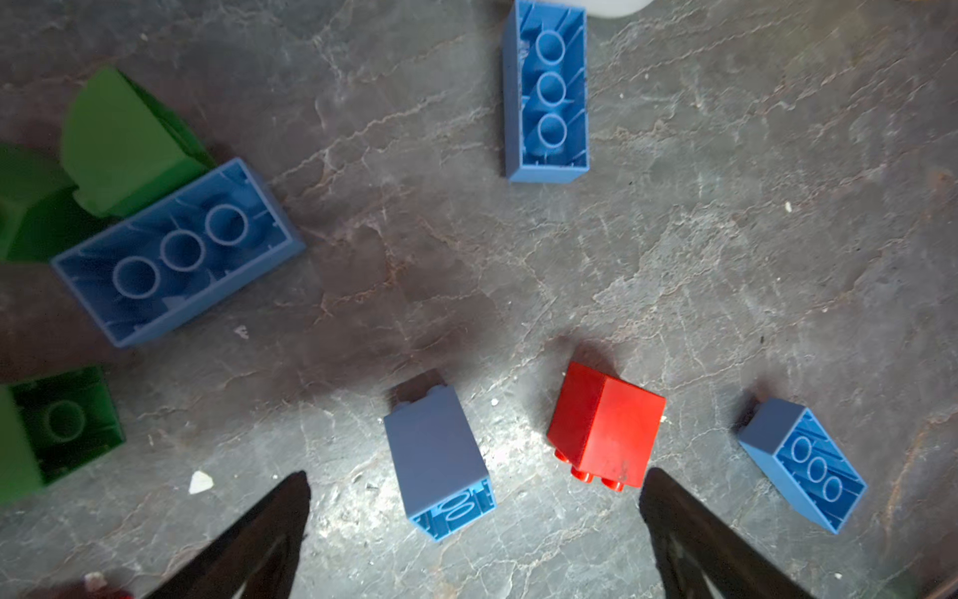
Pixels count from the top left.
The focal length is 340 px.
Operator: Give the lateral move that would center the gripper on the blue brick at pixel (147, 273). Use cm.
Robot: left by 11.2
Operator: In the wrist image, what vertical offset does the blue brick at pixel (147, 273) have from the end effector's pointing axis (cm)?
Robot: up by 4.2
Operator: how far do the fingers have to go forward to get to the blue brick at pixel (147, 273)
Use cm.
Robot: 4.7
